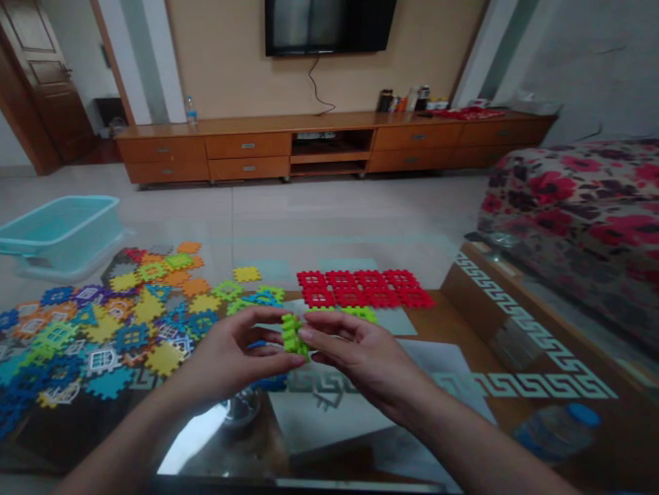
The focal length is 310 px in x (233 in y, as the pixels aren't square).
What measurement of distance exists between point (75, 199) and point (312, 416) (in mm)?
806

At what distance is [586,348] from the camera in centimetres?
69.8

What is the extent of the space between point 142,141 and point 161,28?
0.831 m

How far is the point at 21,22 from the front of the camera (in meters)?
1.334

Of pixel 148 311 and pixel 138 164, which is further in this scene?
pixel 138 164

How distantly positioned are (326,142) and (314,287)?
195.5 cm

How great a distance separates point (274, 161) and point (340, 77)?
0.834m

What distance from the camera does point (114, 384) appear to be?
1.334ft

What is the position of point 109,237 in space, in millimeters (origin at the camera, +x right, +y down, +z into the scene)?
(-516, -21, 626)

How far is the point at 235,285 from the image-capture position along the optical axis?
597 millimetres

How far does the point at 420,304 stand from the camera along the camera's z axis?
24.74 inches

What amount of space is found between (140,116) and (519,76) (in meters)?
2.386

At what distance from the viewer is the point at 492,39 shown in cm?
186.4

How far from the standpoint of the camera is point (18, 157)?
69.82 inches

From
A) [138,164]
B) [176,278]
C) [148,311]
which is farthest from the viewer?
[138,164]

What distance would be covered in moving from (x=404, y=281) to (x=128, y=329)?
0.508 metres

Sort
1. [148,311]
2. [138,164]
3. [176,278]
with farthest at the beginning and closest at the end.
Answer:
[138,164], [176,278], [148,311]

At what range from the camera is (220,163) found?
1.735 meters

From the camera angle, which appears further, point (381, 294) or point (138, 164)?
point (138, 164)

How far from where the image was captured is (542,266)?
50.51 inches

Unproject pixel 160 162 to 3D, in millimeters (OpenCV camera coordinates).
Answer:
(-1004, -667, 1598)

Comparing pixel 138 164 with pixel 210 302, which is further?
pixel 138 164

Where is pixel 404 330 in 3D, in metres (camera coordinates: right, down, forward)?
(0.110, 0.171, 0.584)
